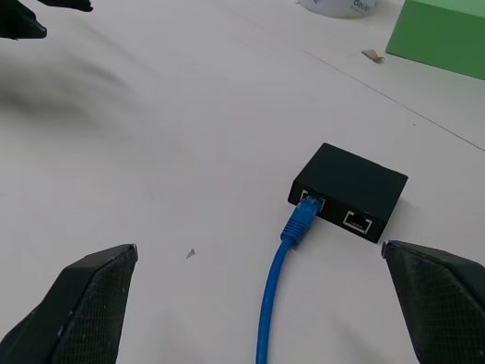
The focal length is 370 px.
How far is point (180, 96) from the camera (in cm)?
28.3
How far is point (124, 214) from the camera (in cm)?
19.9
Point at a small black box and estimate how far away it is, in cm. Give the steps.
Position in the image: (360, 191)
Opposite edges: (304, 168), (392, 210)
Apparent span = √((392 - 304)² + (210 - 168)²) = 98 px
Real span ≈ 5.1 cm
Distance from the camera = focal length · real span / apparent span = 370 · 5.1 / 98 = 19.3 cm
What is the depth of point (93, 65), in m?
0.306
